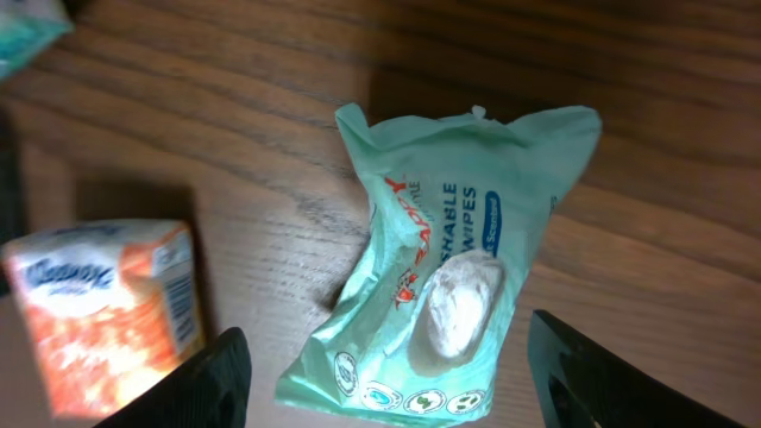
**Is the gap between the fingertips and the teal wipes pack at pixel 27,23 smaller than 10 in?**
Yes.

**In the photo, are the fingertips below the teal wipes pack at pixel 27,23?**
Yes.

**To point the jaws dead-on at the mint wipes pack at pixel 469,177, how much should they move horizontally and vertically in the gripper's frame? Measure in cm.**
To center the mint wipes pack at pixel 469,177 on the tool axis, the gripper moves 2.5 cm right and 3.6 cm up.

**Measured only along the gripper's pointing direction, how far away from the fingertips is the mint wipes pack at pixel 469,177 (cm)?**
Still 2.9 cm.

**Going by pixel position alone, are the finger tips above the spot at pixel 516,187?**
No.

